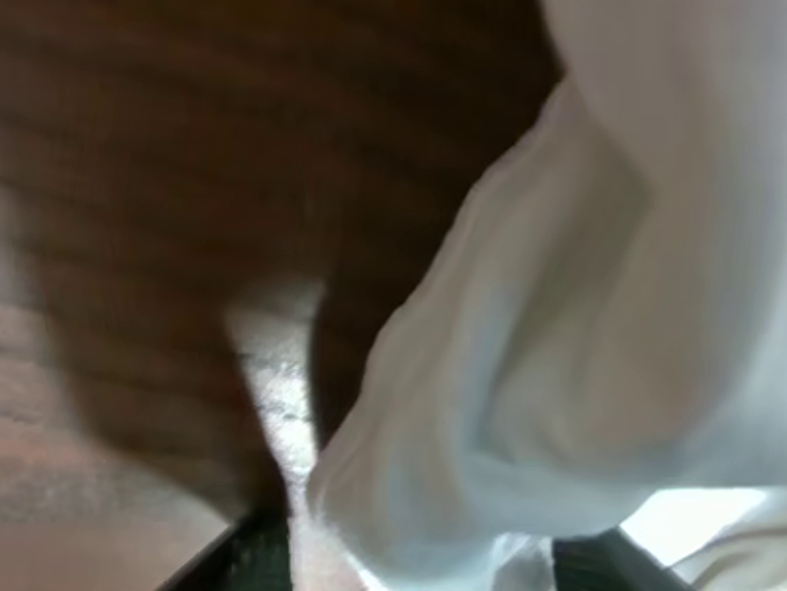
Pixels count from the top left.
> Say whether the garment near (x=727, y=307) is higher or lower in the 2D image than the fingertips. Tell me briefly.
In the 2D image, the garment near (x=727, y=307) appears higher than the fingertips.
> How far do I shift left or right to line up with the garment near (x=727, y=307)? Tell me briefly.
Estimate: 3.1 cm right.
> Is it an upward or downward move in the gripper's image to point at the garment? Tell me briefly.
Up from the camera's view.
